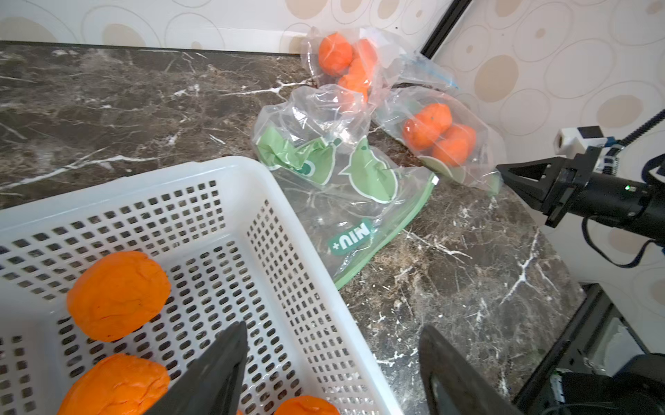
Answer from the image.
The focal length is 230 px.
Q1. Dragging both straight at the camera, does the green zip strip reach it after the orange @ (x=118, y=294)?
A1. Yes

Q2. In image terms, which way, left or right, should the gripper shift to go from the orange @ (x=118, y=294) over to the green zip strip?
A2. Right

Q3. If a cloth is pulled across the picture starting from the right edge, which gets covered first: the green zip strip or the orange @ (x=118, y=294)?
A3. The green zip strip

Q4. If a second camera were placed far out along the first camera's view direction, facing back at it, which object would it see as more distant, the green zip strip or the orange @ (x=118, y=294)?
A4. The orange

